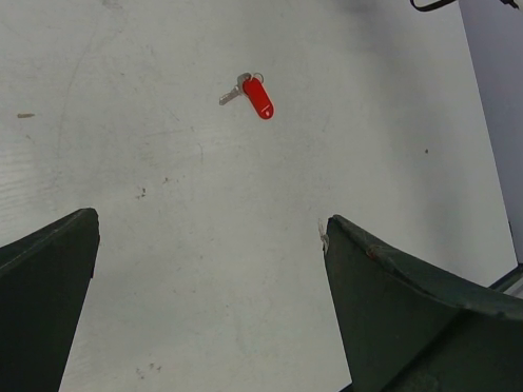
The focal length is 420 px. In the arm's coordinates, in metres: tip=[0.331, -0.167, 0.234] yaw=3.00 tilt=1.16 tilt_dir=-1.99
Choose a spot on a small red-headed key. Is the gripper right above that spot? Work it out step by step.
Small red-headed key: at (250, 84)
Spot straight below the gripper: (75, 236)
Error right in the image: about 0.164 m
Error up in the image: about 0.163 m
Image right, in the arm's axes = (cos(yaw), sin(yaw)) = (cos(3.00), sin(3.00)) = (-0.990, 0.141)
Image up, in the arm's axes = (-sin(yaw), cos(yaw)) = (-0.141, -0.990)
Move = error right * image right + error up * image up = 0.164 * (-0.990, 0.141) + 0.163 * (-0.141, -0.990) = (-0.185, -0.138) m
New position = tip + move = (0.331, -0.167) + (-0.185, -0.138) = (0.146, -0.305) m
Distance to move = sqrt((-0.185)^2 + (-0.138)^2) = 0.231 m
Lined up (within 0.02 m)? 0.231 >= 0.02, so no
